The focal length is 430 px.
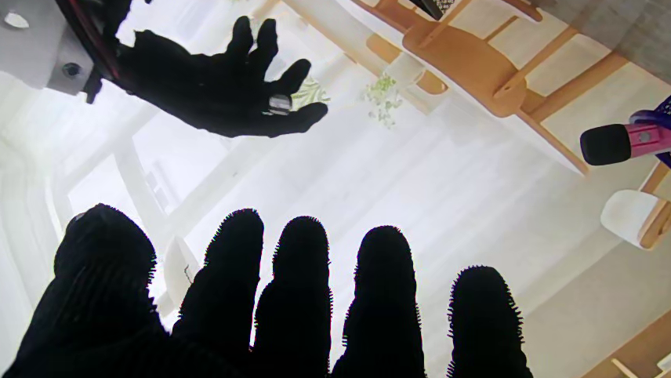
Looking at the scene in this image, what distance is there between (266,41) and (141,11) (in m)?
0.562

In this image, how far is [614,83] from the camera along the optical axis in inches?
18.29

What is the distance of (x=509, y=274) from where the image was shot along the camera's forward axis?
45.4cm

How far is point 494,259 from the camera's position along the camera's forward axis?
462 millimetres

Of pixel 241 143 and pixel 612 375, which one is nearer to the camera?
pixel 612 375

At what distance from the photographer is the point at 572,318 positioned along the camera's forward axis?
42.8 centimetres

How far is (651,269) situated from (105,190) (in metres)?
0.753

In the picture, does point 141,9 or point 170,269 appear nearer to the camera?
point 170,269

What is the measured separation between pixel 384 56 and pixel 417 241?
0.812ft

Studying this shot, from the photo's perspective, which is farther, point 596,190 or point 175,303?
point 175,303

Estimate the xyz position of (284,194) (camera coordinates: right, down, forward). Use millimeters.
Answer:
(-69, 7, 567)

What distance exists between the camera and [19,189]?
82.3 centimetres

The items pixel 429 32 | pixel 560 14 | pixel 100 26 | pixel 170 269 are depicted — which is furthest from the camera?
pixel 170 269

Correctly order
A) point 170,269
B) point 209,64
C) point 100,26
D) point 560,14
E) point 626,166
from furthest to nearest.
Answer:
point 170,269 → point 560,14 → point 626,166 → point 209,64 → point 100,26

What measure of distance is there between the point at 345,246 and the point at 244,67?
0.828ft

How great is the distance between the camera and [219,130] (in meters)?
0.363

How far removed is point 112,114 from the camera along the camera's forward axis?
30.20 inches

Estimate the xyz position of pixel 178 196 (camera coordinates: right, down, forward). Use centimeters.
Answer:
(-24.3, 1.1, 63.8)

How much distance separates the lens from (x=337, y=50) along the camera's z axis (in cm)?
61.3

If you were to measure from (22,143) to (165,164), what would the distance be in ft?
1.418

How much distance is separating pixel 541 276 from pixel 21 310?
2.801ft

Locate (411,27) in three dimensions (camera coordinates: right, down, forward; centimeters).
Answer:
(9.6, -21.1, 57.3)

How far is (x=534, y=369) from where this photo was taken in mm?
429
